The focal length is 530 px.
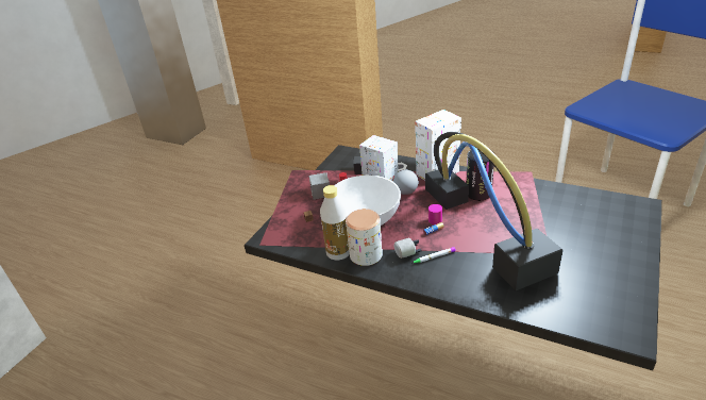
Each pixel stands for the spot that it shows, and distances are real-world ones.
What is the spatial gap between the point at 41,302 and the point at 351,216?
1.619 m

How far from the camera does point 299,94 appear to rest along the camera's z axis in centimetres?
249.6

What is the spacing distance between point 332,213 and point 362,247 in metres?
0.098

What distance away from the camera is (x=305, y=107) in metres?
2.527

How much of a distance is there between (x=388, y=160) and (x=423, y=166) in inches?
4.82

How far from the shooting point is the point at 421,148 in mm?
1383

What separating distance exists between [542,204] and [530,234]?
289mm

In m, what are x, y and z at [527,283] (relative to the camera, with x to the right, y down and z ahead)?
(0.356, 0.170, 1.081)

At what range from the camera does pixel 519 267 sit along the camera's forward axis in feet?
3.415

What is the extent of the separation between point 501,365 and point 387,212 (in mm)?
799

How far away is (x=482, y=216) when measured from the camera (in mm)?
1285

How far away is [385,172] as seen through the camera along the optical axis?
134.3 cm

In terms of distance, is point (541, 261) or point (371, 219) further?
point (371, 219)

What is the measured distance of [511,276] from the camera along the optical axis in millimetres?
1073

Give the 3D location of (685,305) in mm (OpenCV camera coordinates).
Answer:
(1143, 363, 1833)

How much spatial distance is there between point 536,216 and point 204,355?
3.976ft

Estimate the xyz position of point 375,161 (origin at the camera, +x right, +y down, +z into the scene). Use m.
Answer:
(0.058, -0.099, 1.337)

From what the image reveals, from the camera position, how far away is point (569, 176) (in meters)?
2.513

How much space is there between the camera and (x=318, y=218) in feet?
4.372
